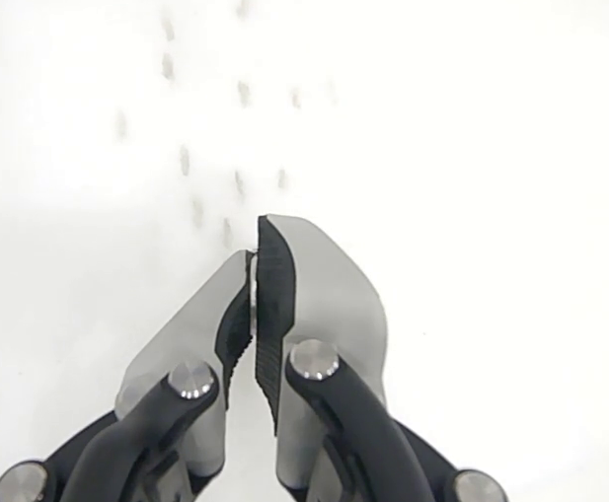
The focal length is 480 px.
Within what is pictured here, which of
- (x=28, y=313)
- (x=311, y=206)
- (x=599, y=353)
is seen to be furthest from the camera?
(x=599, y=353)

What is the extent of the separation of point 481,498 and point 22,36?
0.176 m

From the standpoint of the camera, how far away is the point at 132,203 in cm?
15.8

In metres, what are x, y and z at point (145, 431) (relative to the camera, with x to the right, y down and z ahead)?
(-0.024, 0.028, 0.070)

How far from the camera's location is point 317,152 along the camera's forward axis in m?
0.181

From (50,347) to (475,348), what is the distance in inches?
6.67

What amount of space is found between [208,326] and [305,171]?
0.343ft

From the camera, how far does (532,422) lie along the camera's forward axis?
224 millimetres

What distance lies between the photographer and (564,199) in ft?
0.731

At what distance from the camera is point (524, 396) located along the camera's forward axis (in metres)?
0.222

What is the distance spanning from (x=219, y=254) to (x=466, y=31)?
0.136 meters

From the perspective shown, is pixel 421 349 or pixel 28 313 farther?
pixel 421 349

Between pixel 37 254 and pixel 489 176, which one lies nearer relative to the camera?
pixel 37 254

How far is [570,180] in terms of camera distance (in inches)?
8.79

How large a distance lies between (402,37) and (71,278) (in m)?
0.155

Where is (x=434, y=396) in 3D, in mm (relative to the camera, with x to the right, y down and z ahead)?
(55, 60, 205)

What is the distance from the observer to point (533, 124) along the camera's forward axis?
21.5 cm

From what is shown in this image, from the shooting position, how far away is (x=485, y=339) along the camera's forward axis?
0.213 meters

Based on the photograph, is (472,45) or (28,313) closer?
(28,313)

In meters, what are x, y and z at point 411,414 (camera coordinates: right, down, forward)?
(0.045, 0.067, 0.202)

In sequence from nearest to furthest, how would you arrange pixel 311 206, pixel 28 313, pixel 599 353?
pixel 28 313 < pixel 311 206 < pixel 599 353

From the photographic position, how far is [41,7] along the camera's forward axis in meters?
0.145

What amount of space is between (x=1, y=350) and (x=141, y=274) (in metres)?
0.055
